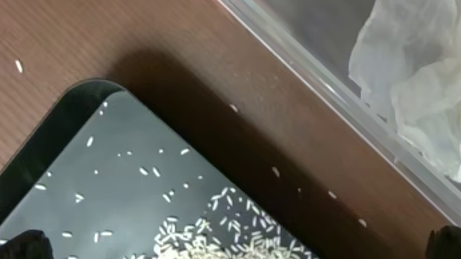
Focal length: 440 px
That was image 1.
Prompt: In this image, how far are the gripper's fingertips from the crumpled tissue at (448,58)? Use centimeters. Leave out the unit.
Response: 18

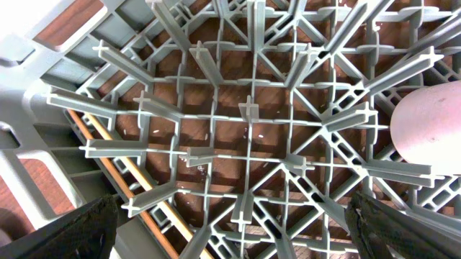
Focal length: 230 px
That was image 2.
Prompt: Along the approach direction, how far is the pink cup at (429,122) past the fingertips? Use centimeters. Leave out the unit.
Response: 8

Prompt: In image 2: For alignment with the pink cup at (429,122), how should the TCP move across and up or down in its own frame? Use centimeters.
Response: right: 15; up: 1

